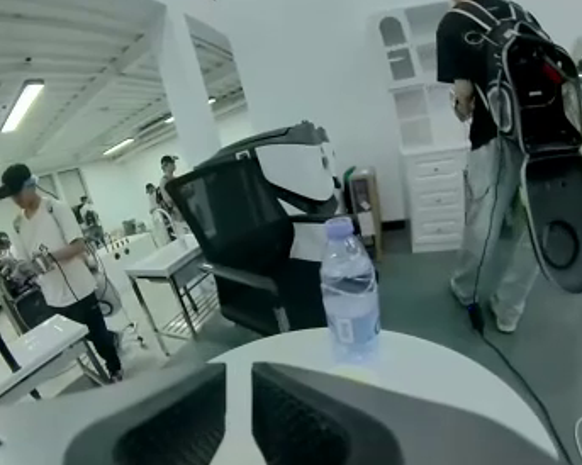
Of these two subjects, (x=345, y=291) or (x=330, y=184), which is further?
(x=330, y=184)

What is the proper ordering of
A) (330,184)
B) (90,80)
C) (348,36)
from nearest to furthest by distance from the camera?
(330,184), (348,36), (90,80)

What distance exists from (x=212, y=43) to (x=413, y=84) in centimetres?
200.7

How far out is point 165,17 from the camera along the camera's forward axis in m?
1.449

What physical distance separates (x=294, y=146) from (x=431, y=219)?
1.244 meters

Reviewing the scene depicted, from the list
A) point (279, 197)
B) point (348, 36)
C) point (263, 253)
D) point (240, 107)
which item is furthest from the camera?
point (240, 107)

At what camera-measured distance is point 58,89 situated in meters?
2.047

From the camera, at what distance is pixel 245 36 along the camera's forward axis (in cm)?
219.5

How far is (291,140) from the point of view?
3.942 feet

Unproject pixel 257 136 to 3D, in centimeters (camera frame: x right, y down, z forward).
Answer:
(-16.1, -49.0, 124.6)

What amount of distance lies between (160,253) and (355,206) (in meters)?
1.475

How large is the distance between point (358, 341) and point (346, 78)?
2.396 meters

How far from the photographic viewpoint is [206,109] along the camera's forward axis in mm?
1767

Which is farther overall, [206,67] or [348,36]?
[206,67]

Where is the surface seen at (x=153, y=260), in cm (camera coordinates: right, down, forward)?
(-92.8, 19.4, 155.8)

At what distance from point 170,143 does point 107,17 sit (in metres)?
3.295

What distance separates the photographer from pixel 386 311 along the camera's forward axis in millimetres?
1425

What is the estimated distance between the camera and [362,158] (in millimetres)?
2361

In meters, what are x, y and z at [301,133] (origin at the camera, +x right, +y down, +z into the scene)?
(0.061, -0.497, 1.250)

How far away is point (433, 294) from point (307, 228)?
88.7 cm

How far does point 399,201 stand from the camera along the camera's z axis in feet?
7.908

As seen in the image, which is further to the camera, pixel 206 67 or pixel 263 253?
pixel 206 67

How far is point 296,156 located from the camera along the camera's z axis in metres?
1.213
